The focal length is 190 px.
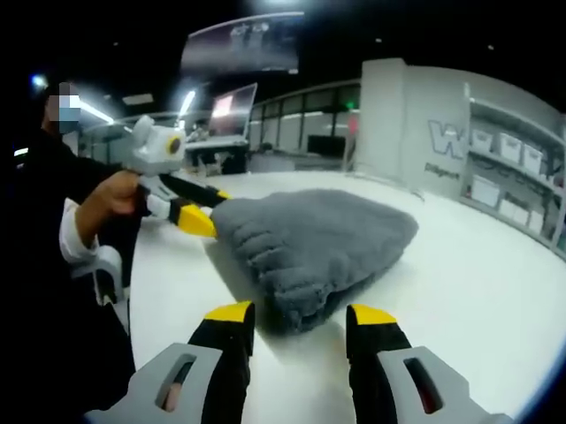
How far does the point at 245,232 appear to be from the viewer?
0.478 feet

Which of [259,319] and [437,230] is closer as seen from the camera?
[259,319]

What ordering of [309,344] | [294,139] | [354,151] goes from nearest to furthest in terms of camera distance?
[309,344]
[354,151]
[294,139]

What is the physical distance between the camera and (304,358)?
9.8cm

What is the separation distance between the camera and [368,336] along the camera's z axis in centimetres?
6.7

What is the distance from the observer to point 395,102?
200.3 cm

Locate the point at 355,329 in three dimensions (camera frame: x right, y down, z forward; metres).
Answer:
(0.029, 0.052, 0.074)

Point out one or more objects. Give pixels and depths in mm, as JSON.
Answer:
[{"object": "towel", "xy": [318, 236], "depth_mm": 143}]

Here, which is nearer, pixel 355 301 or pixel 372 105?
pixel 355 301

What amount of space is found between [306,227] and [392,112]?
2.821 metres

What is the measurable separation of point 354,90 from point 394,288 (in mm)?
3911

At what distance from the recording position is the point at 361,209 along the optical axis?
0.199 m

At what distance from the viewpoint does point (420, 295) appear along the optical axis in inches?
6.01

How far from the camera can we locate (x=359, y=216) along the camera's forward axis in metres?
0.183

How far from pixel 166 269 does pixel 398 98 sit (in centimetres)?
298.6

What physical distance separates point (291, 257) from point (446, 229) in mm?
425

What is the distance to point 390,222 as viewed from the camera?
0.593 ft

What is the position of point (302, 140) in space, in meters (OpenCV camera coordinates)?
(0.190, -1.857, 4.144)
